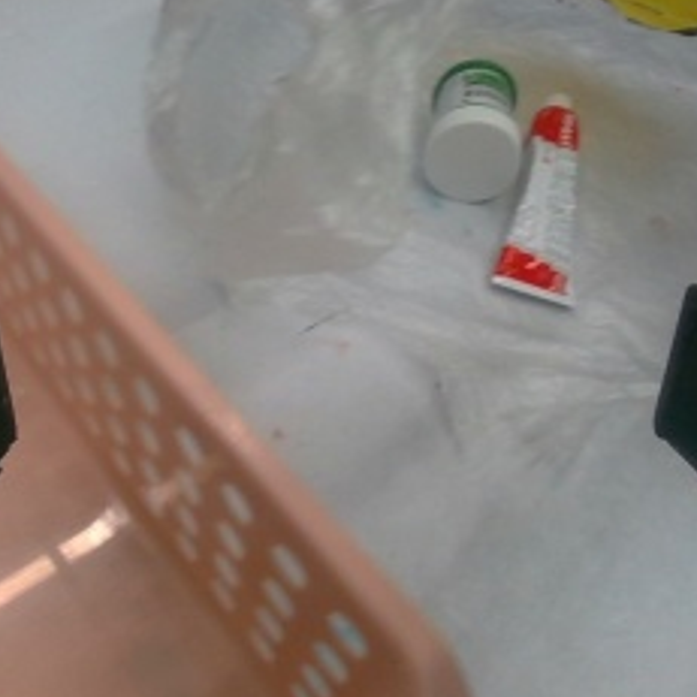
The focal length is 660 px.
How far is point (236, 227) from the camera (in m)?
0.265
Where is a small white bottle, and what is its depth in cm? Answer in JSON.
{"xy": [472, 149], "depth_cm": 27.3}
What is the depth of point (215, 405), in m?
0.118
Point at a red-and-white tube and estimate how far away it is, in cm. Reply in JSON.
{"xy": [535, 264], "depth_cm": 26.2}
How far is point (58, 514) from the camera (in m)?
0.184
